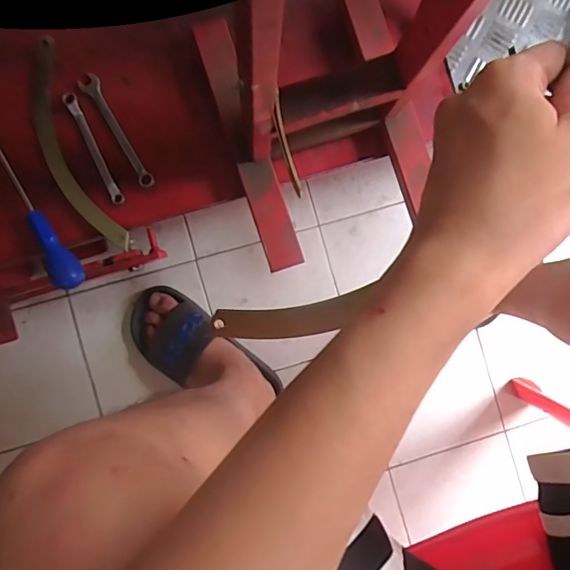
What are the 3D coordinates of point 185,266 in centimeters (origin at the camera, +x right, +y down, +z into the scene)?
(-15.0, -2.7, 71.4)

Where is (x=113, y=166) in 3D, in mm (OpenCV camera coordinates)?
(-194, -134, 534)

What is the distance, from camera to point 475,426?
74.6 cm

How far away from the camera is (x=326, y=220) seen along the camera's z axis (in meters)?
0.738

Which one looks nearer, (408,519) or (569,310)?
(569,310)

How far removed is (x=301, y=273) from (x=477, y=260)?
0.564 m

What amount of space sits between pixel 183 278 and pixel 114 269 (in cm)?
15.7

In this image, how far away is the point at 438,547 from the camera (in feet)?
1.225

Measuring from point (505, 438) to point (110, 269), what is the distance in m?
0.645

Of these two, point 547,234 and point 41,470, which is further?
point 41,470

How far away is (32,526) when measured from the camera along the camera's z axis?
0.207 meters

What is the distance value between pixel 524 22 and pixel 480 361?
0.476 metres

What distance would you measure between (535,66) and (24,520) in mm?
292

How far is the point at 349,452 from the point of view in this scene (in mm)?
163

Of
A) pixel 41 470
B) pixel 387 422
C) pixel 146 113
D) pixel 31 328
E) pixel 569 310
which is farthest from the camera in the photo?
pixel 31 328

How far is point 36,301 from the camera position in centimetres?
68.2

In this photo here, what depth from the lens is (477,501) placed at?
2.449ft

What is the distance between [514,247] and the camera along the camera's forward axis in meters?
0.167

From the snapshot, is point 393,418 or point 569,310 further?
point 569,310

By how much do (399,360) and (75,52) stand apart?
53.8cm

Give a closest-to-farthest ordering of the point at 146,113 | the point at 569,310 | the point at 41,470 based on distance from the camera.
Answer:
the point at 41,470 → the point at 569,310 → the point at 146,113

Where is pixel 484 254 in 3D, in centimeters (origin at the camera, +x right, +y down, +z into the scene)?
(7.0, -1.1, 16.6)

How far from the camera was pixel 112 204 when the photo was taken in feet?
1.731
